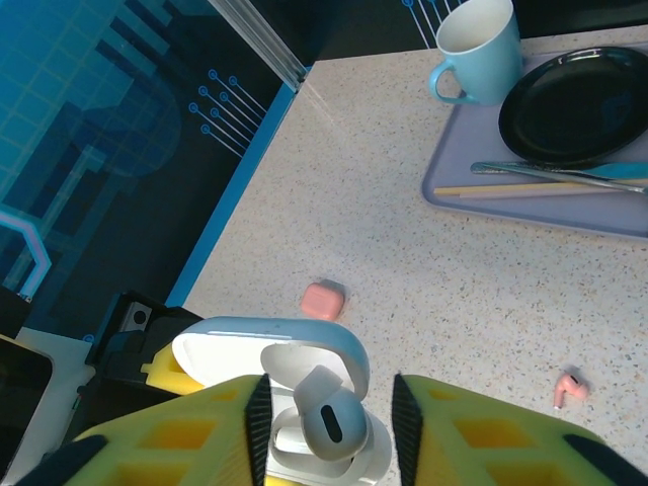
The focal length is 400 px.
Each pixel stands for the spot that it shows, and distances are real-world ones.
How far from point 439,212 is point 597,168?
16.5cm

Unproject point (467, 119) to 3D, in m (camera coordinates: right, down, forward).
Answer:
(0.183, -0.164, 0.510)

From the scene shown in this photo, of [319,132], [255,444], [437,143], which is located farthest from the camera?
[319,132]

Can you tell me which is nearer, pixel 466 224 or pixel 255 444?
pixel 255 444

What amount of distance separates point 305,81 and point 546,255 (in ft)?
1.879

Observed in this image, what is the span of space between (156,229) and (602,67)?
2.278 ft

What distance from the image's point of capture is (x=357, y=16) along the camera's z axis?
0.627m

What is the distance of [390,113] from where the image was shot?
1.980 ft

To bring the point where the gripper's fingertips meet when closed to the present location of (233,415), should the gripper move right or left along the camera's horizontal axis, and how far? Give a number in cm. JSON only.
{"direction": "left", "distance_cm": 1.8}

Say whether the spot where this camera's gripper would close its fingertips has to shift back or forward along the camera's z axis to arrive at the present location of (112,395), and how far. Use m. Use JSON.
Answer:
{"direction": "forward", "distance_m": 0.058}

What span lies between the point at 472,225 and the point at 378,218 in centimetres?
12.8

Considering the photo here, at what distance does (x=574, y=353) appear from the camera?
348mm

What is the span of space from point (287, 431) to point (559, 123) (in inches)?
17.89

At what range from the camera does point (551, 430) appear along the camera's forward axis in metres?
0.063

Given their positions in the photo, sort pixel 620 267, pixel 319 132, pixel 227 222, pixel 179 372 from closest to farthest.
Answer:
1. pixel 179 372
2. pixel 620 267
3. pixel 319 132
4. pixel 227 222

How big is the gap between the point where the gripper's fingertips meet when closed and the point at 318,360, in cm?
0.9

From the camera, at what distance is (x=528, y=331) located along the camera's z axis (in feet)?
1.235

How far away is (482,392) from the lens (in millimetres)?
378

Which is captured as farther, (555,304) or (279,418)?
(555,304)

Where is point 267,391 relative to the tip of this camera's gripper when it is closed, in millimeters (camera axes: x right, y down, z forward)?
(-14, -2, -4)

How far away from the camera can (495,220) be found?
17.30 inches

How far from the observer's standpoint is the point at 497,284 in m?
0.411

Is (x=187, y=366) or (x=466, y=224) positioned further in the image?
(x=466, y=224)

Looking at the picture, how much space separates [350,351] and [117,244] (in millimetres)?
690

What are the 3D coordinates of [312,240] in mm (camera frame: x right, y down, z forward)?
(-19, -10, 590)

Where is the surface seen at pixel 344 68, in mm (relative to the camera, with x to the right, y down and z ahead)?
(35, -325, 719)

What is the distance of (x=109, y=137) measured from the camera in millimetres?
633
